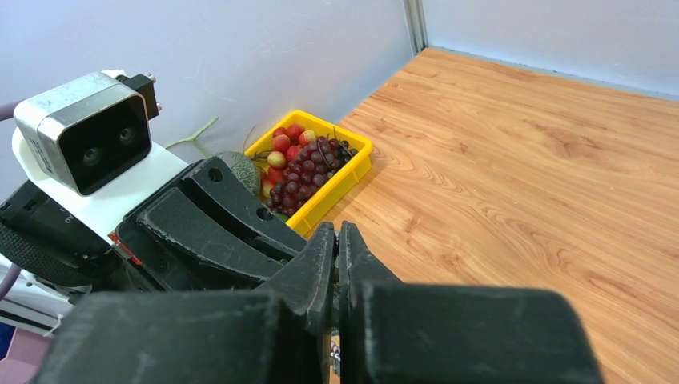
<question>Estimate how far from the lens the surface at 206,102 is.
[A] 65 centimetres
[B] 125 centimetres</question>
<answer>A</answer>
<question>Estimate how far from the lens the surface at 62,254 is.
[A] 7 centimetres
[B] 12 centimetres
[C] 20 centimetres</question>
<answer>C</answer>
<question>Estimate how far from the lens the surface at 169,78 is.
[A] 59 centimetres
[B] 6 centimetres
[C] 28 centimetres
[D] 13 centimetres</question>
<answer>A</answer>
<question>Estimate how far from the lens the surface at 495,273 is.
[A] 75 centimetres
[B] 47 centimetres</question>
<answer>B</answer>
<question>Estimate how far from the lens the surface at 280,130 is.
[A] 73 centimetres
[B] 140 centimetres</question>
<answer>A</answer>
